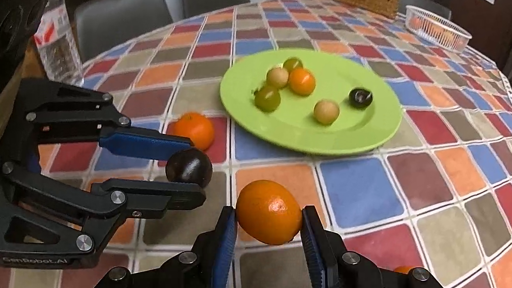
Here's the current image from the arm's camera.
Is the wicker box at [380, 1] to the right of the green fruit at [268, 96] or to the left of it, in the image?
A) right
B) left
=> A
Does the green fruit at [268, 96] measure under 10 millimeters across?
A) Yes
B) No
=> B
Relative to the photo, should the orange at [268, 212] be pushed down or up so it arrives at the dark purple fruit at [188, 166]?
A) down
B) up
=> B
For grasp planning: is the width of the orange at [268, 212] less than 20 millimeters?
A) Yes
B) No
=> B
Which side of the image would the dark purple fruit at [188, 166] move toward on its way to the green fruit at [268, 96], the left or the right?
A) right
B) left
=> A
Is the green fruit at [268, 96] at a smaller or larger distance from the camera than the orange at [268, 212]? Choose closer or farther.
A) farther
B) closer
=> A
